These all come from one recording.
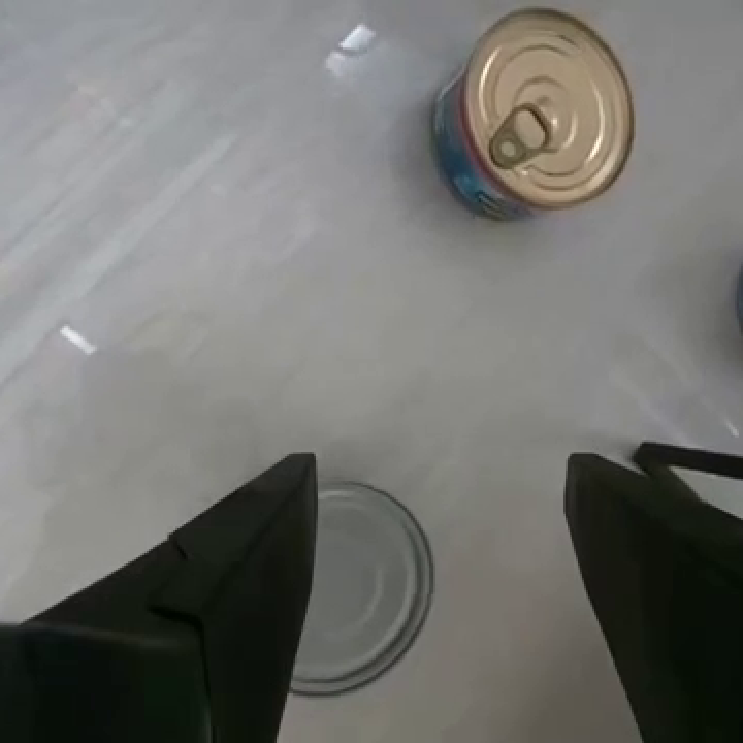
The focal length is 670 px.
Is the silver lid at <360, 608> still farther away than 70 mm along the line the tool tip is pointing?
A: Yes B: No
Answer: A
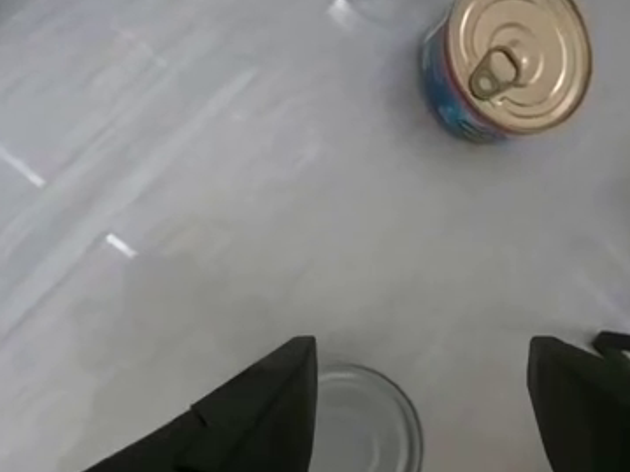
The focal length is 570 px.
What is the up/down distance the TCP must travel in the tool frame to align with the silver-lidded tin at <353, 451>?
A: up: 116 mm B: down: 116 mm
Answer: B
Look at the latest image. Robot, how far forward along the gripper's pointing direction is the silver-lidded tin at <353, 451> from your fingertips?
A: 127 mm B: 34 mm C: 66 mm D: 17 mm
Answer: A
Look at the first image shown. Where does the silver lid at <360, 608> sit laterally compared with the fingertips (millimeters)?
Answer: Left: 19 mm
